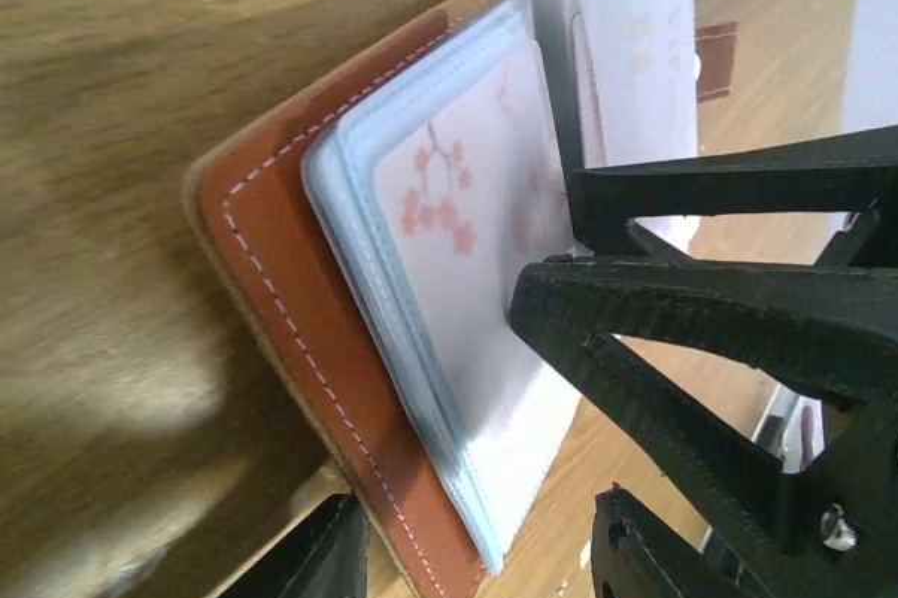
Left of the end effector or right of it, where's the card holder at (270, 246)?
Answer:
Left for the card holder at (270, 246).
